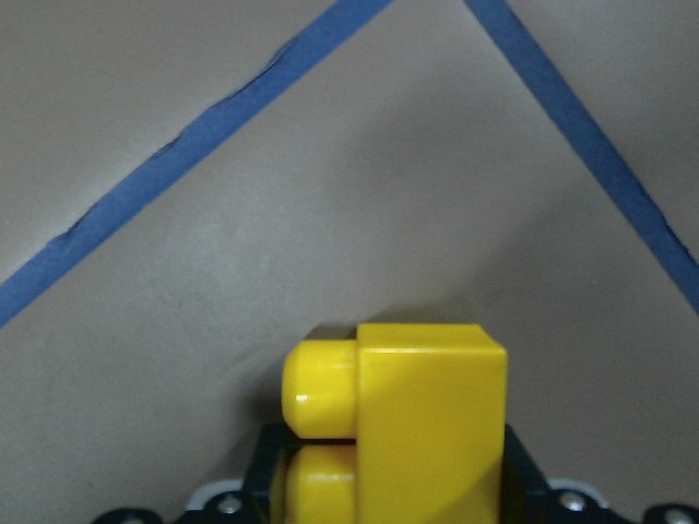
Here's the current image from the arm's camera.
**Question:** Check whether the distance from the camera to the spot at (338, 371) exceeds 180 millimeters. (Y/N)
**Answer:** N

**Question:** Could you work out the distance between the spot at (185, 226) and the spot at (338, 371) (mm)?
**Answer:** About 65 millimeters

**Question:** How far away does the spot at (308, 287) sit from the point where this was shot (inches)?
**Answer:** About 6.2 inches

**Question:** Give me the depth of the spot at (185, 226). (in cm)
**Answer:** About 15.5 centimeters

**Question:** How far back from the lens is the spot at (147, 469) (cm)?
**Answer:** About 16.1 centimeters

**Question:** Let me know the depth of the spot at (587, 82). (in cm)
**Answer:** About 15.4 centimeters

